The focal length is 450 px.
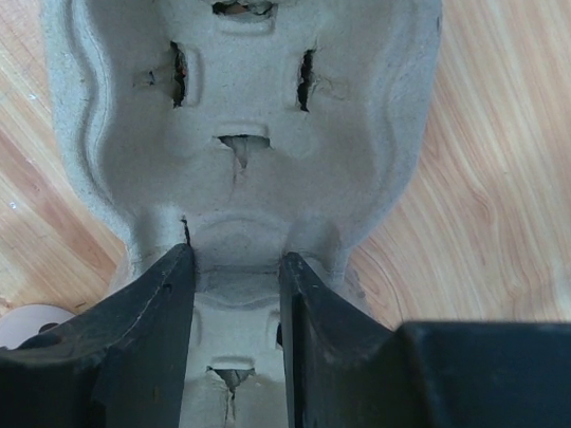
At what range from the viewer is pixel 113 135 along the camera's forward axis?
0.125m

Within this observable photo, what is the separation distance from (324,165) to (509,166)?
131 millimetres

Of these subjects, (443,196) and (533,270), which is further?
(533,270)

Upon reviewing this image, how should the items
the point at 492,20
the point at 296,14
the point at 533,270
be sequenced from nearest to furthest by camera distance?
the point at 296,14, the point at 492,20, the point at 533,270

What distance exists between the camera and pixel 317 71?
0.153 metres

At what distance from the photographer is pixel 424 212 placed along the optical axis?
9.48 inches

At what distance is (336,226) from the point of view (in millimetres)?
142

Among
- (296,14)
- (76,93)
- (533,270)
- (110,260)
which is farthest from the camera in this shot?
(533,270)

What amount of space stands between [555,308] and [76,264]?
273 mm

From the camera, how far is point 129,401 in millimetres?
73

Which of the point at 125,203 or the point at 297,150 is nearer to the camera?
the point at 125,203

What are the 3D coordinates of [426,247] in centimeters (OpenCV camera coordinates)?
(7.5, 1.8, 25.0)

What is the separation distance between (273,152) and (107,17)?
0.068 metres

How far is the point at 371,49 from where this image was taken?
0.411ft

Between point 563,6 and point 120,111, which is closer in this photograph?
point 120,111

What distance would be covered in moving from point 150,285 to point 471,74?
178mm

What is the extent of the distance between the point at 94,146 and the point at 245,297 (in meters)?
0.067

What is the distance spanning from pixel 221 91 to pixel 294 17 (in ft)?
0.112

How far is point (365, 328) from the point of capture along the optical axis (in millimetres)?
84

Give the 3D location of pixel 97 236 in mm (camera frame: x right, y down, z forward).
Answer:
(-96, 11, 226)

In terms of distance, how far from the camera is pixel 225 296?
0.149m

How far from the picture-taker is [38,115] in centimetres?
19.8

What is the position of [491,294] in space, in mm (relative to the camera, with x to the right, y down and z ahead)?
(117, 46, 267)
